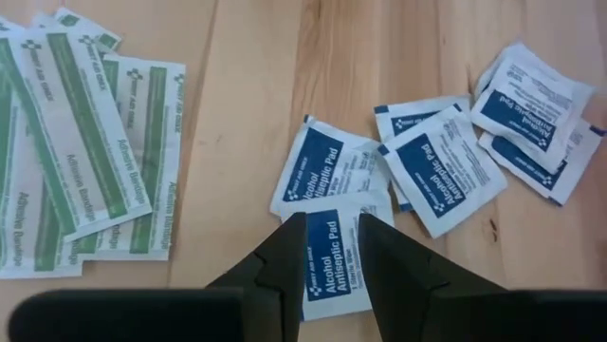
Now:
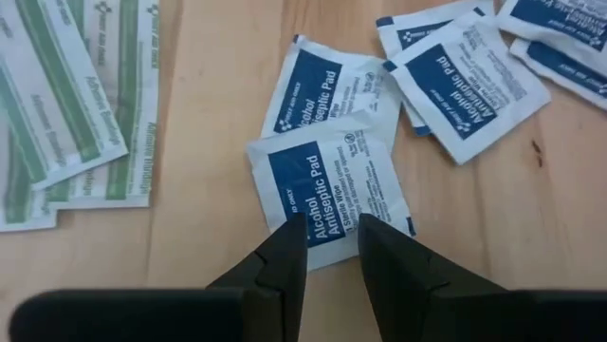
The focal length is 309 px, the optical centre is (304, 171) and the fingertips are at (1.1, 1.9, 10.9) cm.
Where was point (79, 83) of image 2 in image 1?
[111, 145]
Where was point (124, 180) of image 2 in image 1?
[147, 235]
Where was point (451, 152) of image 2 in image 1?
[428, 227]
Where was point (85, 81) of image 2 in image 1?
[117, 143]
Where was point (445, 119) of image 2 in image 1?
[425, 199]
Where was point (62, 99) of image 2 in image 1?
[94, 159]
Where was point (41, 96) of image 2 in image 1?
[75, 156]
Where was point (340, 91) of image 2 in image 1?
[340, 166]
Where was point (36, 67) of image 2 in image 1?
[73, 130]
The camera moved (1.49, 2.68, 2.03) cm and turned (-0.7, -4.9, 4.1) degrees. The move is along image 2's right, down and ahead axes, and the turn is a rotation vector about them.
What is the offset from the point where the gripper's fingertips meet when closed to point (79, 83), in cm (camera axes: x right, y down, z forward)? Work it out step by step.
Same point in image 1: (111, 145)
Lens distortion: small
Without the rotation = (111, 145) rotated by (0.7, 4.9, -4.1) degrees = (144, 155)
Shift in y = 155 − 83 = 72 px
Pixels from centre = 155 − 171 = -16 px
Depth = (focal length × move down − pixels from centre × move ahead) ÷ shift = (309 × 2.68 − (-16) × 2.03) ÷ 72 = (828.12 − (-32.48)) ÷ 72 = 860.6 ÷ 72 = 12.0 cm
Right of the camera ≈ -8.9 cm
Down from the camera ≈ -3.5 cm
Offset = (right, down, depth) − fingertips = (-8.9, -3.5, 12.0) − (1.1, 1.9, 10.9) = (-10.0, -5.4, 1.1) cm
Between the fingers? no
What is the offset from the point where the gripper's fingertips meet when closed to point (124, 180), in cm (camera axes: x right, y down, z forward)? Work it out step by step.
Same point in image 1: (147, 235)
Lens distortion: small
Without the rotation = (147, 235) rotated by (0.7, 4.9, -4.1) degrees = (184, 238)
Shift in x = 184 − 124 = 60 px
Pixels from centre = 184 − 304 = -120 px
Depth = (focal length × move right − pixels from centre × move ahead) ÷ shift = (309 × 1.49 − (-120) × 2.03) ÷ 60 = (460.41 − (-243.6)) ÷ 60 = 704.01 ÷ 60 = 11.7 cm
Right of the camera = (x − centre x) × depth ÷ focal length = (124 − 304) × 11.7 ÷ 309 = -6.8 cm
Down from the camera = (y − centre y) × depth ÷ focal length = (180 − 171) × 11.7 ÷ 309 = 0.3 cm
Offset = (right, down, depth) − fingertips = (-6.8, 0.3, 11.7) − (1.1, 1.9, 10.9) = (-7.9, -1.6, 0.8) cm
Between the fingers? no
